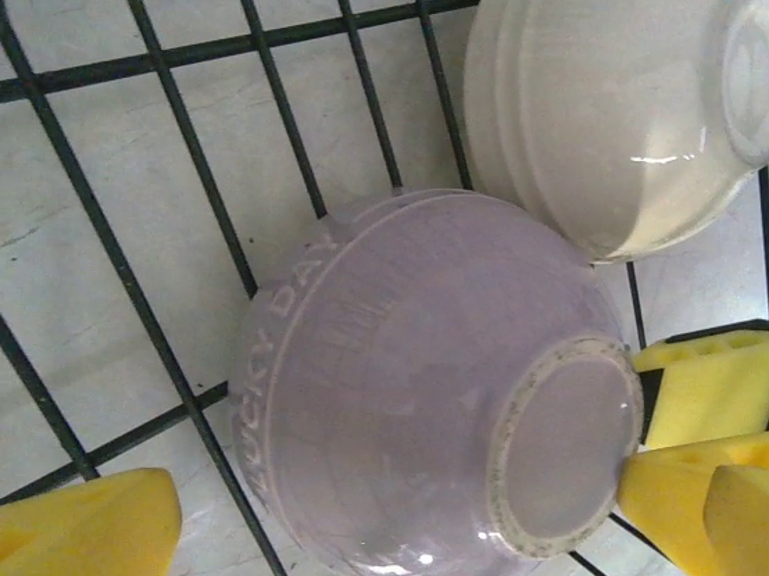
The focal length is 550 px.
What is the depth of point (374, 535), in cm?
11.4
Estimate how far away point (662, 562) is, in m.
0.337
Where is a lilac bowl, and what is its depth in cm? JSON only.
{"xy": [436, 392], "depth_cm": 10.9}
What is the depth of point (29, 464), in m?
0.138
